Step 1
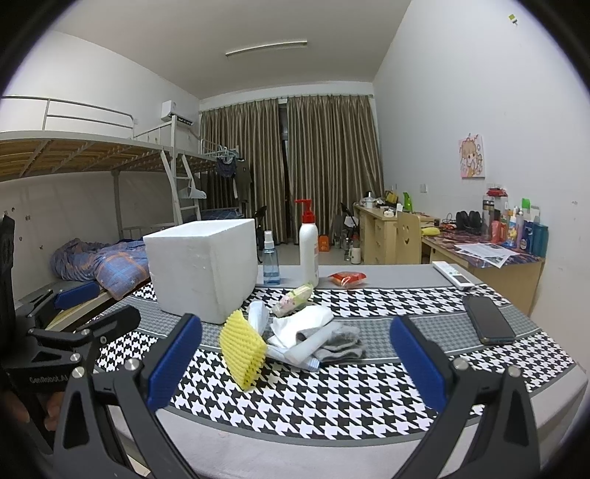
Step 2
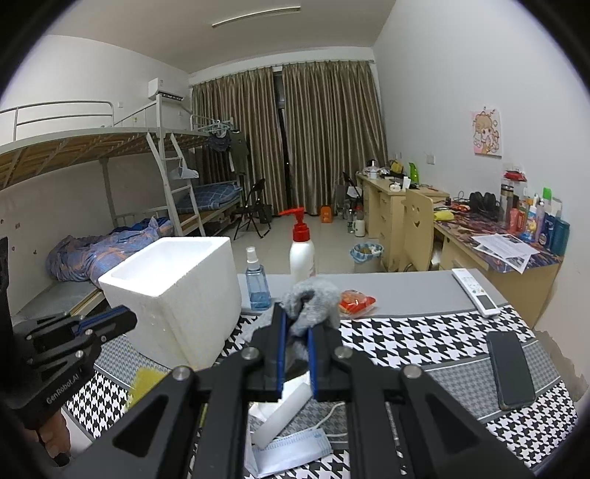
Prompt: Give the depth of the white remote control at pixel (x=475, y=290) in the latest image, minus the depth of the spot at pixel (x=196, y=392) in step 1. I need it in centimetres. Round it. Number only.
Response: 16

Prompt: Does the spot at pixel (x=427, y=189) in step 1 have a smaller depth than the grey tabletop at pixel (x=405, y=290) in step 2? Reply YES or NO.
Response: NO

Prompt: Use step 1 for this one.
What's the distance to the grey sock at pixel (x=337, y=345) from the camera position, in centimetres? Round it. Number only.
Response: 28

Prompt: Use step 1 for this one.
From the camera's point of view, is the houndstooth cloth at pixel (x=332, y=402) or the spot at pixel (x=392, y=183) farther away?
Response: spot at pixel (x=392, y=183)

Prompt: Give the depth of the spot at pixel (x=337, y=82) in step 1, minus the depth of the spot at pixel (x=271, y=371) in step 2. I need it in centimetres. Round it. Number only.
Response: 325

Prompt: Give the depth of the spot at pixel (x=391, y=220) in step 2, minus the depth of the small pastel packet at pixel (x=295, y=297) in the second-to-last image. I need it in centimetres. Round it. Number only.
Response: 131

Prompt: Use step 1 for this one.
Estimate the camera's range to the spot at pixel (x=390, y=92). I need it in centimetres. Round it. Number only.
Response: 252

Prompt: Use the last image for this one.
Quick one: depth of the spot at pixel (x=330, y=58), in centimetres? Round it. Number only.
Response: 277

